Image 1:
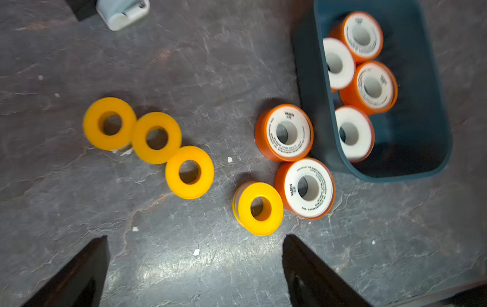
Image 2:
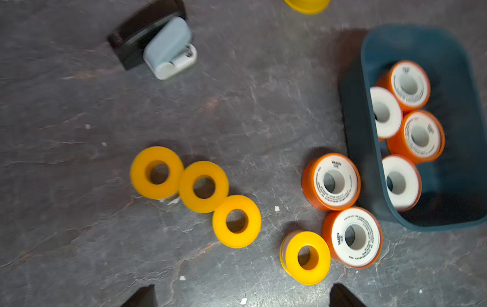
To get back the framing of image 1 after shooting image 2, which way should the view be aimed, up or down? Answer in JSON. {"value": "down"}
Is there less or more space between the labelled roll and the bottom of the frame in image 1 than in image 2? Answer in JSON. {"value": "more"}
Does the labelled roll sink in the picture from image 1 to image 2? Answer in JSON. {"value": "yes"}
